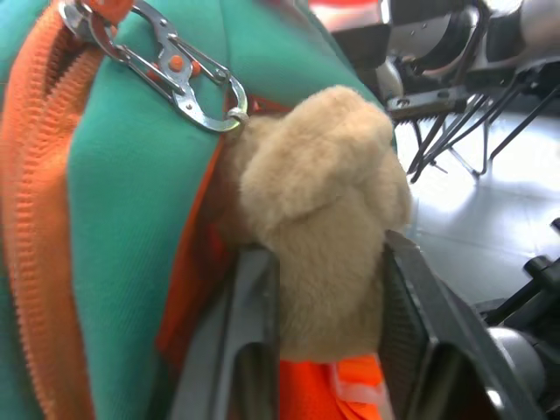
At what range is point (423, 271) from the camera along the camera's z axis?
0.244 feet

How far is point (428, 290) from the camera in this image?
0.229 ft

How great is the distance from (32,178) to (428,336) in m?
0.083

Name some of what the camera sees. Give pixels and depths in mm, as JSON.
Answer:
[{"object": "silver carabiner", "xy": [188, 83], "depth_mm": 83}, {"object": "tan plush toy", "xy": [328, 211], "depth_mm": 79}]

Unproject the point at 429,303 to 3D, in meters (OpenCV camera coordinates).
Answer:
(0.029, 0.018, 0.067)

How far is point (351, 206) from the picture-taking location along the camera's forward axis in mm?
82

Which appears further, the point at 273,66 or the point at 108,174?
the point at 273,66

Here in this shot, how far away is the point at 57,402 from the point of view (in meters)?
0.070

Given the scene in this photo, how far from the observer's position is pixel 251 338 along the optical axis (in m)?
0.063

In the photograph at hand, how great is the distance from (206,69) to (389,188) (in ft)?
0.182

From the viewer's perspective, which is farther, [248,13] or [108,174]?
[248,13]

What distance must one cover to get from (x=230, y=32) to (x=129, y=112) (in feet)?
0.140

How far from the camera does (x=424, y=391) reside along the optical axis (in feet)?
0.215

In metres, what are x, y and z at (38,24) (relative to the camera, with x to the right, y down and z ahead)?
(-0.056, -0.043, 0.079)

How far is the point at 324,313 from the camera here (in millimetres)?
81

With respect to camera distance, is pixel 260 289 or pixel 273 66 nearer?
pixel 260 289

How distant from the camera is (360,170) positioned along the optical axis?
78 millimetres
